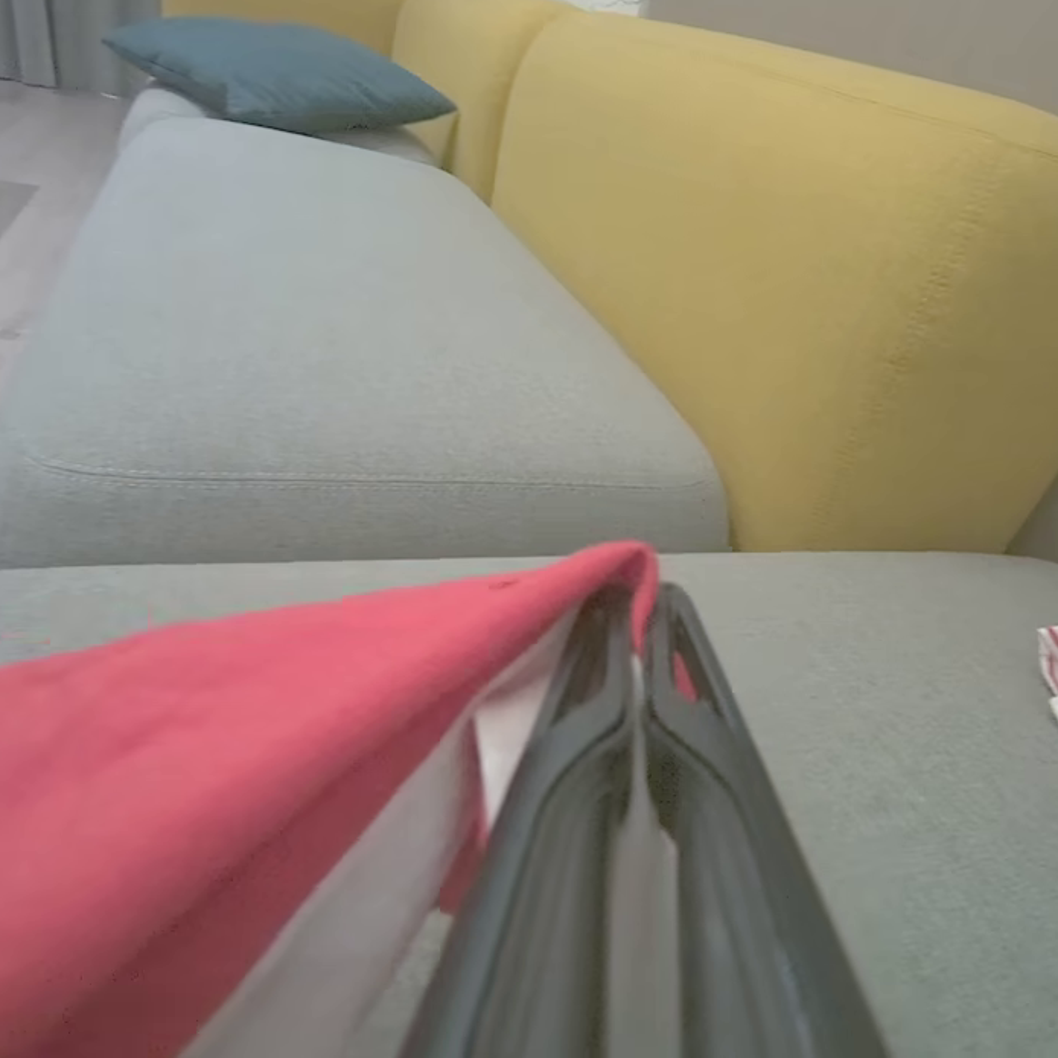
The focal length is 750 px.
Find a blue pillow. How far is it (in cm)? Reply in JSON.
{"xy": [286, 78], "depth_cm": 129.2}
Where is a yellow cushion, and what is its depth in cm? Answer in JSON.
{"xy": [860, 248], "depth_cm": 59.4}
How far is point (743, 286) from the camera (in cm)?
72.2
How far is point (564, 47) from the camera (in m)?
1.184
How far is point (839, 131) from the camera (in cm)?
63.9
